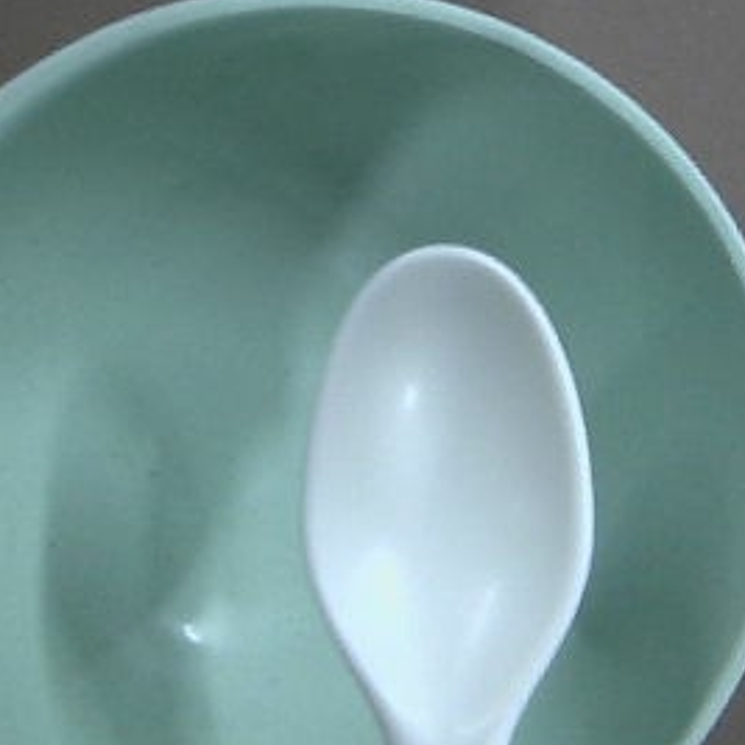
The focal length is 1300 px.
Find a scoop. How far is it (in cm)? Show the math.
Pixel: (447, 512)
Edge pixels: (308, 552), (590, 552)
Apparent size = 590 - 308 = 282 px
Real size: about 3.3 cm
Distance from the camera = focal length * real size / apparent size = 1300 * 3.3 / 282 = 15.2 cm
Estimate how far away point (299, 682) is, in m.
0.22
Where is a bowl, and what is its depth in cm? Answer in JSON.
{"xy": [87, 308], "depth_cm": 21.2}
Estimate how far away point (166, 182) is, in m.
0.21
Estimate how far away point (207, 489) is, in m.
0.22
